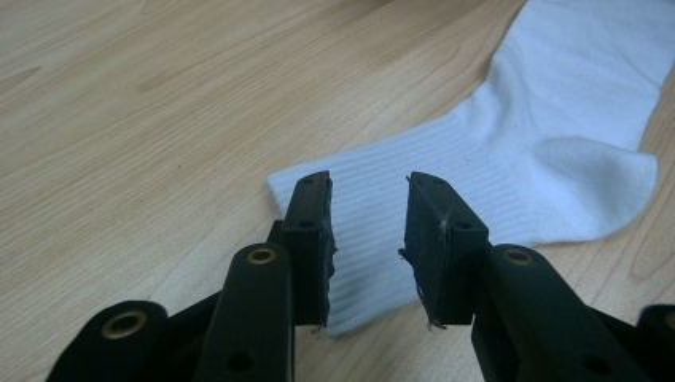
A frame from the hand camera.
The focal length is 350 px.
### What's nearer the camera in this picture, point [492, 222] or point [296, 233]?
point [296, 233]

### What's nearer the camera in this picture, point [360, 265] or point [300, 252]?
point [300, 252]

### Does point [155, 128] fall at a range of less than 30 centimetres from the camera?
yep

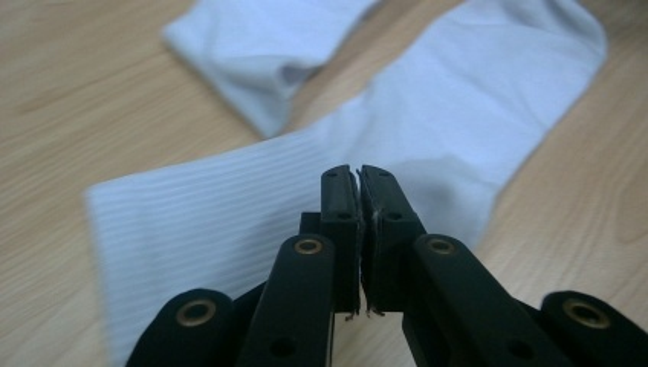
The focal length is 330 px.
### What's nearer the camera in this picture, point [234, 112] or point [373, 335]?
point [373, 335]

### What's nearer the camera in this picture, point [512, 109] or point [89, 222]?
point [89, 222]

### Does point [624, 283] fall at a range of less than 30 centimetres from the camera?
yep

